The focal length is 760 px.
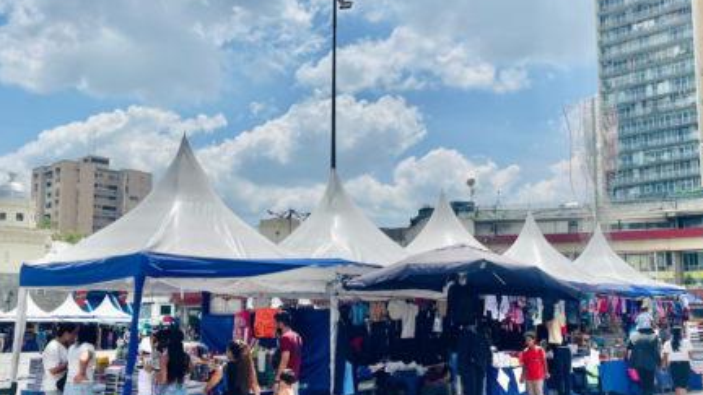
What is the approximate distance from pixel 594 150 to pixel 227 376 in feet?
245

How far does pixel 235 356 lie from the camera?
30.3 feet

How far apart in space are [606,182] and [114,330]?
50323mm

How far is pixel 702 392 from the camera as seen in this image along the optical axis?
18.1 metres

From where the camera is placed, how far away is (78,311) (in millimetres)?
41386

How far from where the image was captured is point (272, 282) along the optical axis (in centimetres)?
1286

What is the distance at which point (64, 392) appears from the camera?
9.02 metres

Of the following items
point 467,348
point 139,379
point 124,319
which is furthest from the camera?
point 124,319

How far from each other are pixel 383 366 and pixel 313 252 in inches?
91.4

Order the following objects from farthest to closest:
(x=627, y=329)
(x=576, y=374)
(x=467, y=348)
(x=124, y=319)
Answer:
(x=124, y=319)
(x=627, y=329)
(x=576, y=374)
(x=467, y=348)

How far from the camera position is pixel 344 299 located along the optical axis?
13.7 meters

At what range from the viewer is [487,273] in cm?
1071

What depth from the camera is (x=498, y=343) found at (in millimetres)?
16091

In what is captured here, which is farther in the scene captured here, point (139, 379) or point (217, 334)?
point (217, 334)

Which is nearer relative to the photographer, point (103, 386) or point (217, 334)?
point (103, 386)

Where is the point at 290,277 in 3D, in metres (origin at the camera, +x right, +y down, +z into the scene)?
(-0.97, 1.27, 12.15)

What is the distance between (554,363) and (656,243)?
66842 millimetres

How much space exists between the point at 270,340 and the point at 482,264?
14.9 ft

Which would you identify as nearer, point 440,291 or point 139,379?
point 139,379

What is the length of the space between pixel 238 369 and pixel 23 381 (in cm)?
1734

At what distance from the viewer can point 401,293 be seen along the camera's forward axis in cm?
1361

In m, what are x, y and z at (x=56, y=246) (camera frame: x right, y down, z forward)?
(-4.64, 0.77, 12.11)

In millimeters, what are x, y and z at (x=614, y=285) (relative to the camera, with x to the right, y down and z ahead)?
(5952, 1993, 17083)
